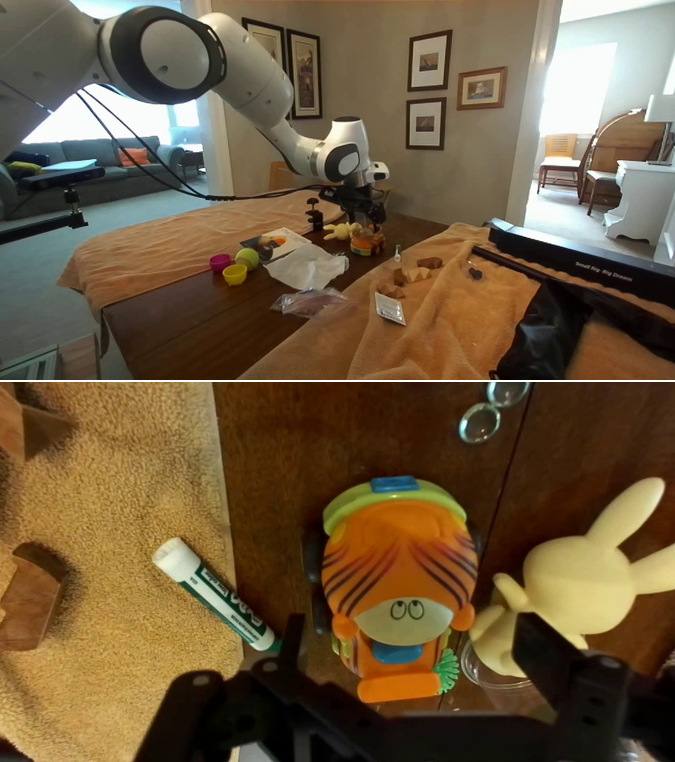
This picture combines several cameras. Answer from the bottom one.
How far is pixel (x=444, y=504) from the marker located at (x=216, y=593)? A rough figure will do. 13 cm
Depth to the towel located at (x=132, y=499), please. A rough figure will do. 20 cm
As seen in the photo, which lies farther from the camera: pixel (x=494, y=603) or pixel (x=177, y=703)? pixel (x=494, y=603)
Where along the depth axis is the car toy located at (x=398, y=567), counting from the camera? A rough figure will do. 17 cm
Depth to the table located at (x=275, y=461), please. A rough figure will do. 19 cm
